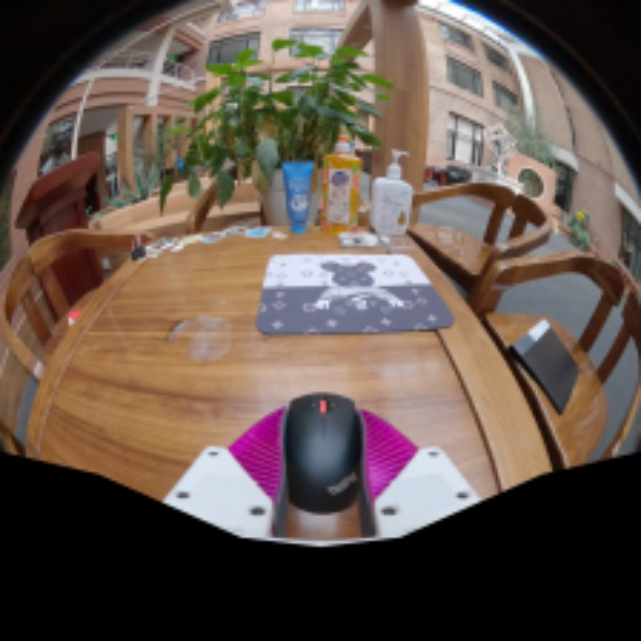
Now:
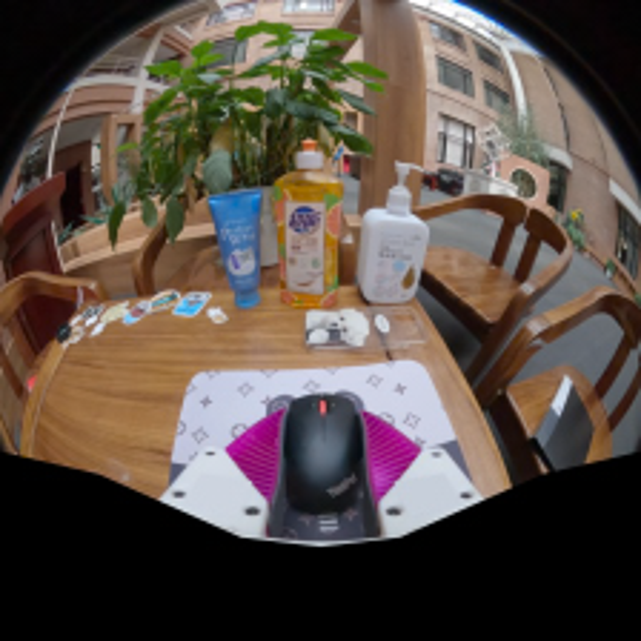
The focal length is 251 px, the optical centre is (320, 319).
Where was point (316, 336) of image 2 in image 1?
[346, 242]
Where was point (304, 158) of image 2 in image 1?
[339, 146]
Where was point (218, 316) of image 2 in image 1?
[280, 236]
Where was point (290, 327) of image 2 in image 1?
[329, 240]
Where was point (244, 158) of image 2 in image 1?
[282, 146]
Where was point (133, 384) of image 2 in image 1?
[224, 264]
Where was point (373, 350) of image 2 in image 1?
[380, 250]
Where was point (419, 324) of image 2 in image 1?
[408, 244]
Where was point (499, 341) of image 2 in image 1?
[480, 286]
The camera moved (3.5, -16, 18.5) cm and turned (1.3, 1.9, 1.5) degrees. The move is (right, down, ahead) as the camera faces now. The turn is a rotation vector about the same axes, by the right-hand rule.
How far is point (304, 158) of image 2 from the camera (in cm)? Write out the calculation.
Same point in image 1: (339, 146)
Lens distortion: too large to triangulate
Estimated depth ≈ 23.7 cm
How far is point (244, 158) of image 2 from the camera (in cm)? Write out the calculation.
Same point in image 1: (282, 146)
Lens distortion: too large to triangulate
Estimated depth ≈ 59.9 cm
